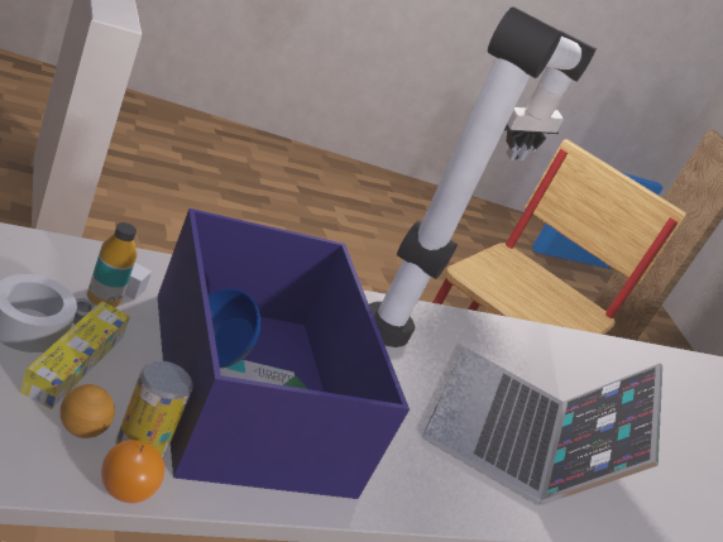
A straight line from the box at (73, 355) to the can at (156, 404) would be 0.17 meters long.
Comparing how far the can at (156, 404) and the bottle at (114, 267) are from the camera, the farther is the bottle.
The depth of the point at (550, 77) exceeds that of the point at (36, 492) by 0.73 meters.
The bottle at (114, 267) lies at a distance from the point at (338, 365) of about 0.36 meters.
The box at (73, 355) has a depth from the camera of 1.18 meters.
